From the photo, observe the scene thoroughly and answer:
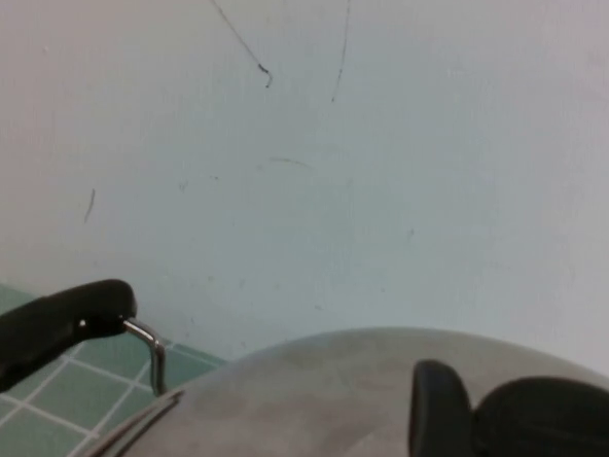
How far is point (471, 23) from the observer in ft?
0.863

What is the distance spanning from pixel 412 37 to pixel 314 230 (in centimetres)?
11.2

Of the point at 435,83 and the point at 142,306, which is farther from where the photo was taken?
the point at 142,306

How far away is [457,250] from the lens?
31.4 centimetres

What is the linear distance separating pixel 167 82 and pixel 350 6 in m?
0.106

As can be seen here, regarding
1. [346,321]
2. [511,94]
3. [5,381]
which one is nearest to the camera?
[5,381]

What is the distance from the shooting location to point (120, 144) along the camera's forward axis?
354mm

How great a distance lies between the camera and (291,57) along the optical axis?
0.296 meters

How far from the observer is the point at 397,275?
33.2cm

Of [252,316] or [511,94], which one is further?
[252,316]

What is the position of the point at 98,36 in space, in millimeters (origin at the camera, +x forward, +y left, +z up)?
(327, 107, 99)

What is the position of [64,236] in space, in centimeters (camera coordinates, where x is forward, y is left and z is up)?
(40.1, 15.4, -0.5)

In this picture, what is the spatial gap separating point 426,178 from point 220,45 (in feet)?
0.389

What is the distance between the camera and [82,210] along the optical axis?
1.267ft

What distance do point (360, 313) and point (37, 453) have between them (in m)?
0.188

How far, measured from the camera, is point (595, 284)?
0.297 m

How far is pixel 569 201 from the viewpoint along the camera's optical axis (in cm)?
28.3

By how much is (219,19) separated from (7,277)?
0.251 m

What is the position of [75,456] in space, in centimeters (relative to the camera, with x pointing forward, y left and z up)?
(33.0, 12.1, -12.1)

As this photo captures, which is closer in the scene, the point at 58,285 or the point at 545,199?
the point at 545,199

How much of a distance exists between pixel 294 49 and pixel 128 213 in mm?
150

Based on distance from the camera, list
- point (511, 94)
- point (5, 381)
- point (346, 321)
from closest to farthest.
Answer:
point (5, 381)
point (511, 94)
point (346, 321)

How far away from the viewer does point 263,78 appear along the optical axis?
305mm
